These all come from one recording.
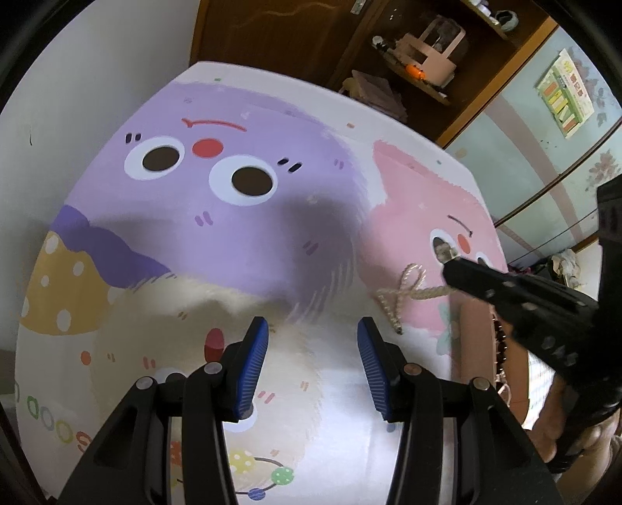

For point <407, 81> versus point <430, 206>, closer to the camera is point <430, 206>.
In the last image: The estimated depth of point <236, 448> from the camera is 12.3 cm.
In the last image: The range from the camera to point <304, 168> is 24.9 cm.
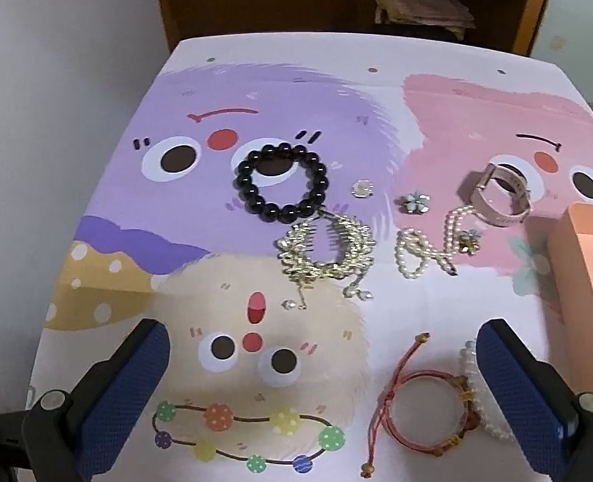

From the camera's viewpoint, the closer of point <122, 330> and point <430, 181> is point <122, 330>.
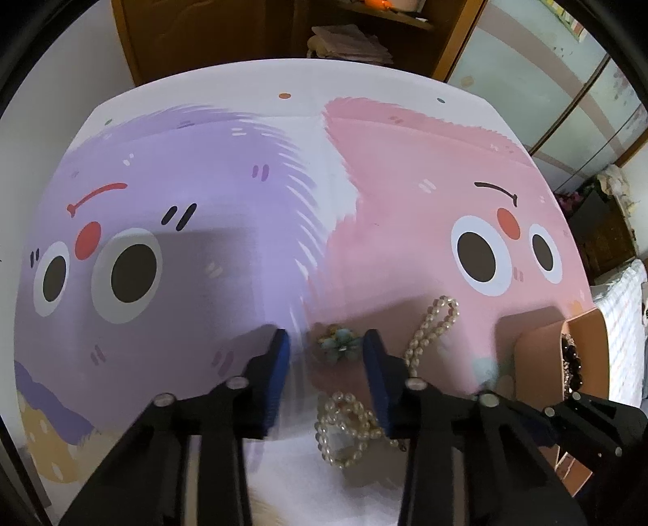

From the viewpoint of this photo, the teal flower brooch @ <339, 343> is 13.0 cm away.
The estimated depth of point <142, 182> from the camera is 15.3 cm.
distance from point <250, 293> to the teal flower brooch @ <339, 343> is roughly 5.6 cm
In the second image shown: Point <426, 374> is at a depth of 23.4 cm.
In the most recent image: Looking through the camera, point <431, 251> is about 16.1 cm away.
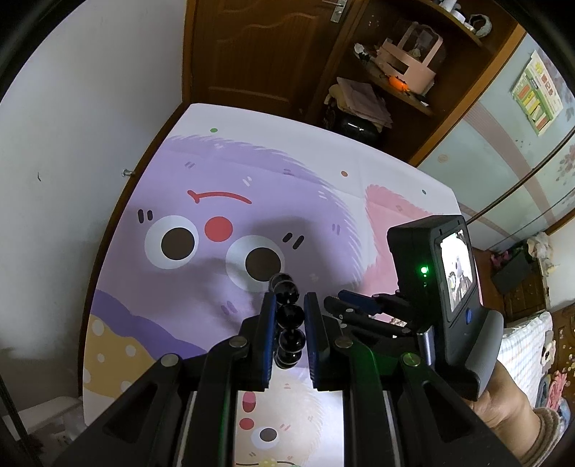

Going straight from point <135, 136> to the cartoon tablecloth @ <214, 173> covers 92.9 cm.
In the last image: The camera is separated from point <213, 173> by 28.9 cm.
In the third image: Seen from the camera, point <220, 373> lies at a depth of 11.9 cm.
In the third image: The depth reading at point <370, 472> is 10.9 cm.
